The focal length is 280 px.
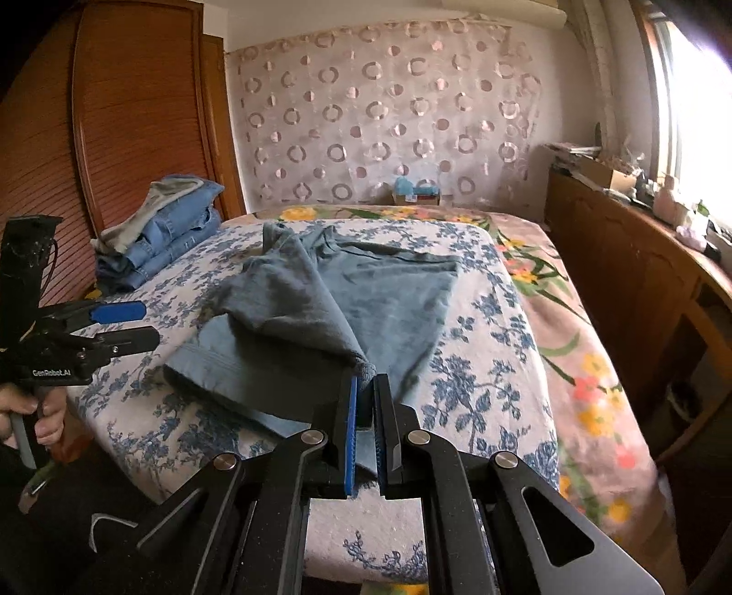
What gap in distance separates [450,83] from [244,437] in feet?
7.174

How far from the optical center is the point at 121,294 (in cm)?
37.0

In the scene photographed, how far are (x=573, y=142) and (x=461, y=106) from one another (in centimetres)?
89.7

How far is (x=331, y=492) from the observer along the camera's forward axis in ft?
0.216

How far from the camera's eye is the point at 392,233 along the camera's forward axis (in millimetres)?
441

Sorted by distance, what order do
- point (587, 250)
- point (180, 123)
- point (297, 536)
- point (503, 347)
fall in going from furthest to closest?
point (587, 250), point (180, 123), point (503, 347), point (297, 536)

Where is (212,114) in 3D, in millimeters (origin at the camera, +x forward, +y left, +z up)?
(1026, 743, 1009)

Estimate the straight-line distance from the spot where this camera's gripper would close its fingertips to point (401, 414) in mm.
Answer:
36

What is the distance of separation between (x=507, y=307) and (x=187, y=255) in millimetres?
524

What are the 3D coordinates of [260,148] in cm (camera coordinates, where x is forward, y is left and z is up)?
(193.1, 81.7, 135.9)

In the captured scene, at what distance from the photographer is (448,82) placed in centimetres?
140.3

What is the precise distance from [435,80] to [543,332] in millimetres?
1848

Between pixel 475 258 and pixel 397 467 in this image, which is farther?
pixel 475 258

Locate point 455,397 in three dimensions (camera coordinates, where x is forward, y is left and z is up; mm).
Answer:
(192, -67, -58)

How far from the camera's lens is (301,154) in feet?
6.317

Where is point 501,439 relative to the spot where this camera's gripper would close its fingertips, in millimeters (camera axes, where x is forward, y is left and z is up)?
(32, -91, -44)

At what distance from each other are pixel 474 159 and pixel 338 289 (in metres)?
1.949

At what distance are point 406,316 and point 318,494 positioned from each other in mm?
210

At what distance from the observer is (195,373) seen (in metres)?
0.206

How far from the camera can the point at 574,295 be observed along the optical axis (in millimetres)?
690

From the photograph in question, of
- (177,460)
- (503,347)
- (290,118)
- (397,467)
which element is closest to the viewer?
(397,467)

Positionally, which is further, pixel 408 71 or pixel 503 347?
pixel 408 71

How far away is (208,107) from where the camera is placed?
983mm

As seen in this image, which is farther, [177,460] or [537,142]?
[537,142]

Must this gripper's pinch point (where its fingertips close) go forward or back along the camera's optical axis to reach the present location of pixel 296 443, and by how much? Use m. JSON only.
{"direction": "back", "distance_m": 0.054}

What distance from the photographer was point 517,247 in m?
0.991

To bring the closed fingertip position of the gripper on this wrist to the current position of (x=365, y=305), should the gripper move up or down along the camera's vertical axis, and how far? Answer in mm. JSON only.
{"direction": "up", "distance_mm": 47}
